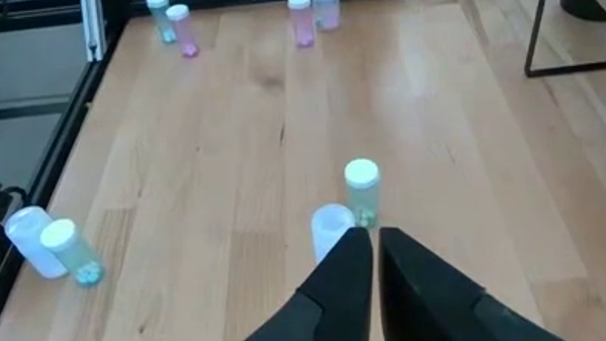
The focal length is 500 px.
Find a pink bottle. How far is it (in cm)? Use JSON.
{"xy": [177, 13], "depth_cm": 63.8}
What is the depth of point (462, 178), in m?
0.461
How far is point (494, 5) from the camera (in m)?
0.666
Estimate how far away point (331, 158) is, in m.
0.495
